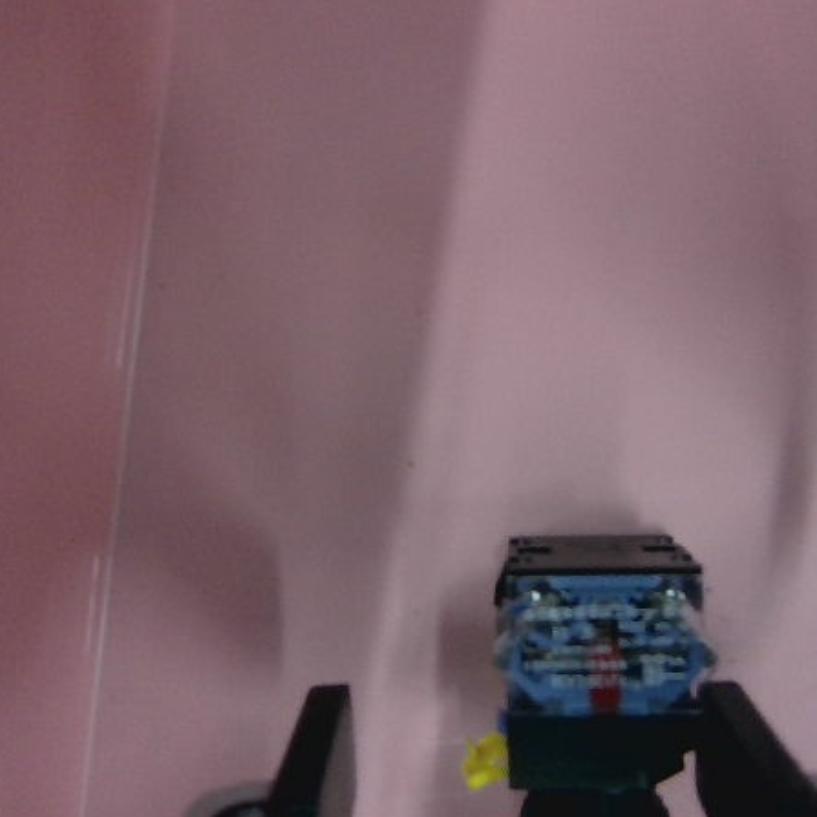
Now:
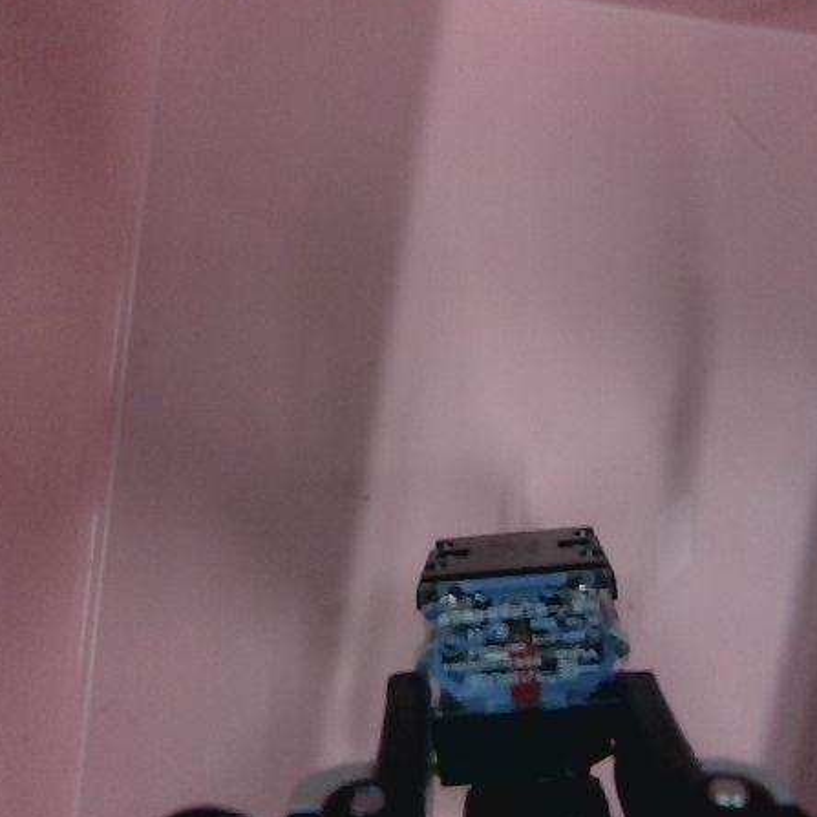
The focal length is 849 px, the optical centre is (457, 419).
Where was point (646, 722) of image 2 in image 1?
on the gripper
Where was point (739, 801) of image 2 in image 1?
on the gripper
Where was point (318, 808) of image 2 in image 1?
on the gripper
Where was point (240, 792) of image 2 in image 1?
out of view
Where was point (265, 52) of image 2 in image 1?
out of view
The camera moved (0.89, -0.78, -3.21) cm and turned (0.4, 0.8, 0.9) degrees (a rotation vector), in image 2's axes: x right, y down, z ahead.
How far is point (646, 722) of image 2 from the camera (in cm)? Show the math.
In image 1: it moves with the camera, so can't triangulate
Depth by eye: about 13.6 cm
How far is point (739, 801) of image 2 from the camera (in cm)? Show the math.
In image 1: it moves with the camera, so can't triangulate
Depth by eye: about 11.0 cm
